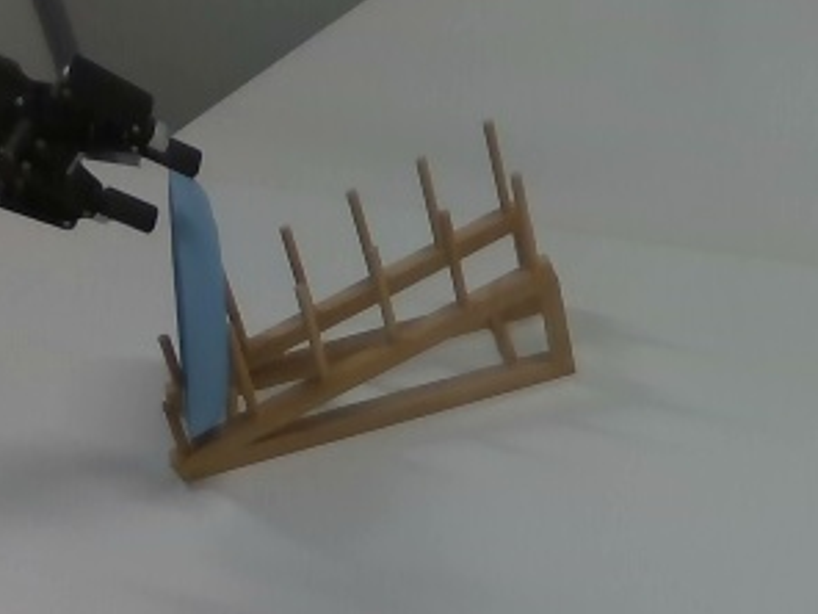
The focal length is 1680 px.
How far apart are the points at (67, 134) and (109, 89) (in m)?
0.043
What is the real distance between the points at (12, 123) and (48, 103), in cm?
3.1
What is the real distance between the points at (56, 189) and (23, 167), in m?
0.029
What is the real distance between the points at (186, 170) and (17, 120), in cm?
10.9
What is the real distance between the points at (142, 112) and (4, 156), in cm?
10.2
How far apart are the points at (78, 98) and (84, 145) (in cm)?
3.9
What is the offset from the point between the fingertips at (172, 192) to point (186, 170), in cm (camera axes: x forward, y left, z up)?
-3.2, -1.8, 1.2
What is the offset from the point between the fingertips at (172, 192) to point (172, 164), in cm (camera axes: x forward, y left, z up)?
-3.7, -1.0, 1.5
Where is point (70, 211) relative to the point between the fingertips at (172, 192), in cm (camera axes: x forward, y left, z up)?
0.1, 7.1, -1.3
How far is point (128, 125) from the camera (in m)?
1.085
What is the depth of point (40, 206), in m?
1.145
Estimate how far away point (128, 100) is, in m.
1.095
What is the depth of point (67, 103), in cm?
109.2
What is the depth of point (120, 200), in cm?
116.1
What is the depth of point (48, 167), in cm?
111.5
